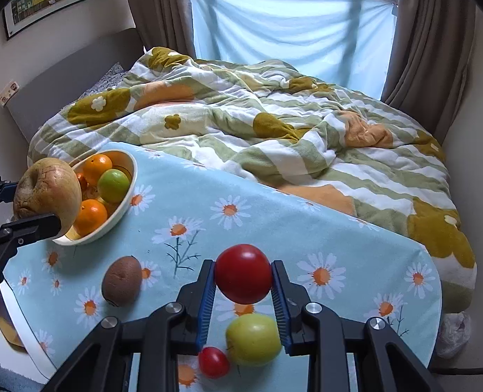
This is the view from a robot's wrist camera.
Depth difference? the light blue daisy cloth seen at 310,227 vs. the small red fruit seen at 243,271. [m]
about 0.168 m
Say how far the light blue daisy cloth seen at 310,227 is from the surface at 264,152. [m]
about 0.289 m
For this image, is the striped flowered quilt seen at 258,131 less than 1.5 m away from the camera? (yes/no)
yes
